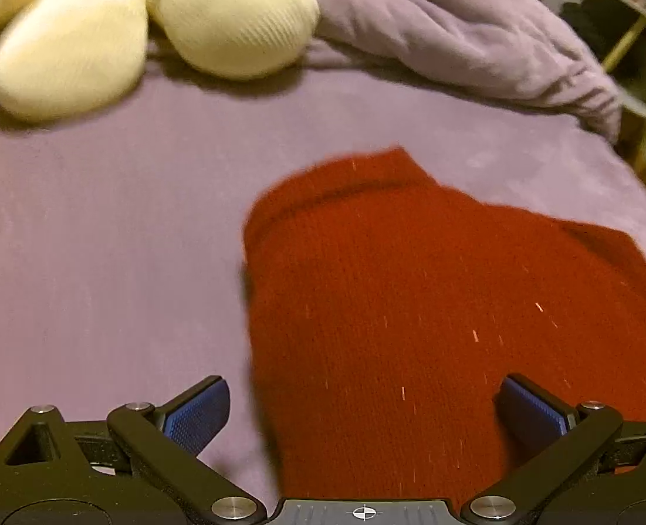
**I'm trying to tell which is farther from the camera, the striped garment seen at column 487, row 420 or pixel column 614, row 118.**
not in this picture

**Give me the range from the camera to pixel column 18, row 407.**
roughly 18.2 centimeters

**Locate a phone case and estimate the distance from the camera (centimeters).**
no phone case visible

